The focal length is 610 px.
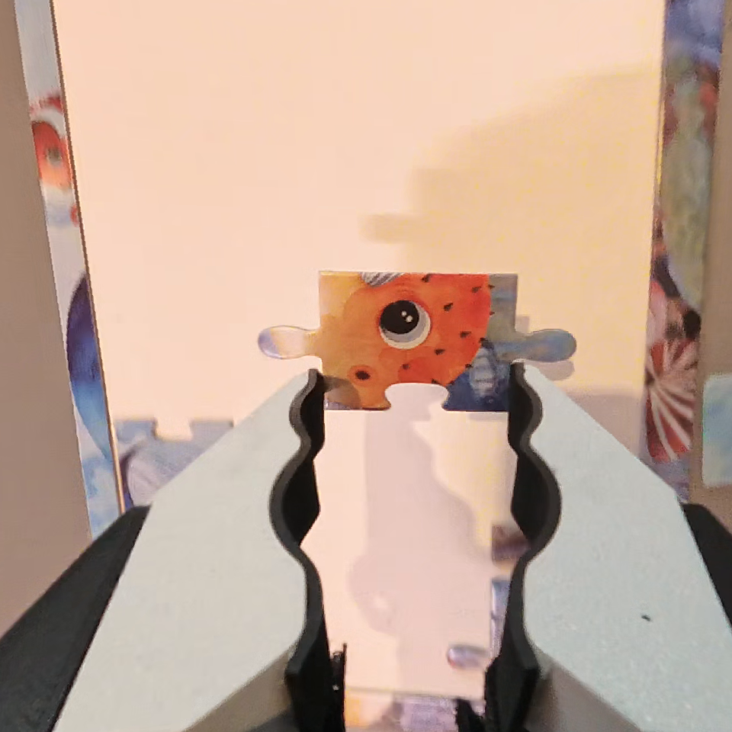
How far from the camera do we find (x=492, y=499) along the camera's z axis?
0.200 meters

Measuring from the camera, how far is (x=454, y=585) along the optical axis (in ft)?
0.676

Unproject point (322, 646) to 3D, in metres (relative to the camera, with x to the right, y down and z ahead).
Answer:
(-0.005, 0.037, 0.077)

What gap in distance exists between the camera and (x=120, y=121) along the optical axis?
8.73 inches

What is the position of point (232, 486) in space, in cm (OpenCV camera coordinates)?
(-2.0, 2.0, 9.7)

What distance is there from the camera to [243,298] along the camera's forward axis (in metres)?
0.216

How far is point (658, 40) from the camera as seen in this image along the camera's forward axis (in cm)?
17.6

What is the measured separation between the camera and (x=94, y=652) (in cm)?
7.0

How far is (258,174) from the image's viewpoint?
0.692ft

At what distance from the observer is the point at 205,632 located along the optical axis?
7.1 centimetres

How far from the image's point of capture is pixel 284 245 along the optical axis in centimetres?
21.1
